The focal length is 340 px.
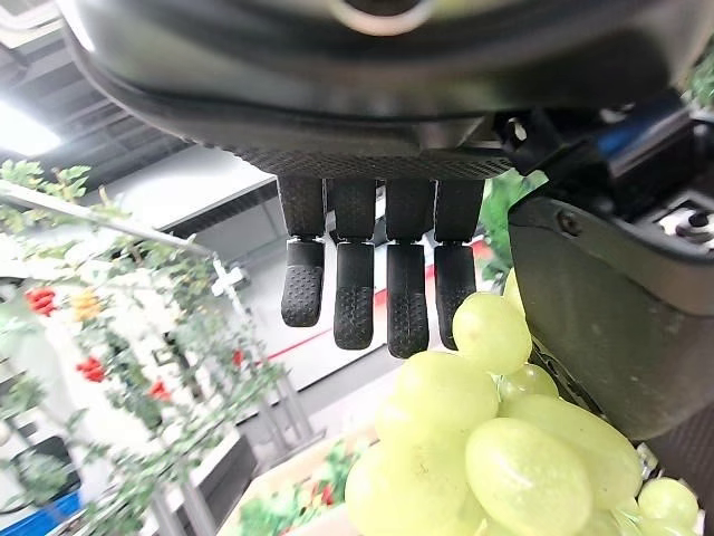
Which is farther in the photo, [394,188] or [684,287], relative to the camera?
[394,188]

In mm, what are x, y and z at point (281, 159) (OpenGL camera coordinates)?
(-21, 28, -78)

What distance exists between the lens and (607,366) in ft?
0.234

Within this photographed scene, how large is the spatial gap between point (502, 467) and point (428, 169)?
0.069 metres

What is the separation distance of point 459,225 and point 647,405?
8.7cm

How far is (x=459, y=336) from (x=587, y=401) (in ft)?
0.113

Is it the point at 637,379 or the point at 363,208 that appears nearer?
the point at 637,379

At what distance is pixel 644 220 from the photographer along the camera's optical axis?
0.054m

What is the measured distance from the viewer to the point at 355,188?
0.129m

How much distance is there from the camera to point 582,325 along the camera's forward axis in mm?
71

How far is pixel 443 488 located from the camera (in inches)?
3.07

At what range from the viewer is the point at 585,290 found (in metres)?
0.066

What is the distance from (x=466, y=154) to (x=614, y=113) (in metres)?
0.026

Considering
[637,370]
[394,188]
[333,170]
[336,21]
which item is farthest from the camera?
[394,188]

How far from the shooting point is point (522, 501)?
0.070m

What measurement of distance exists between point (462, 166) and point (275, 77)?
4.5 centimetres

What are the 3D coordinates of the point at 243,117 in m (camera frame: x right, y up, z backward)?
(-0.020, 0.026, -0.054)

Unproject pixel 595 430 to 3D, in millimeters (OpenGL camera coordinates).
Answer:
(53, -36, -80)

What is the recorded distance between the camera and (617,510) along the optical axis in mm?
86

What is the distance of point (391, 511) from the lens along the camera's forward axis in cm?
7.9

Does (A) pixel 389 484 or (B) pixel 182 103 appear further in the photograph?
(A) pixel 389 484

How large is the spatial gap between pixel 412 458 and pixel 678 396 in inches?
2.19

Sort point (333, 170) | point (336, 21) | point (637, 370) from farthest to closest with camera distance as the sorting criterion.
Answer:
point (333, 170), point (637, 370), point (336, 21)
